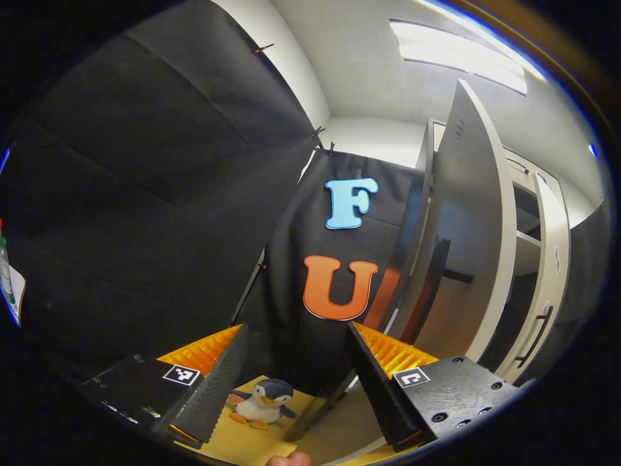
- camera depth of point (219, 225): 68.9 centimetres
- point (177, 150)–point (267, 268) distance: 68.0 centimetres
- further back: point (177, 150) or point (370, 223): point (370, 223)
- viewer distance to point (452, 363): 6.3 centimetres
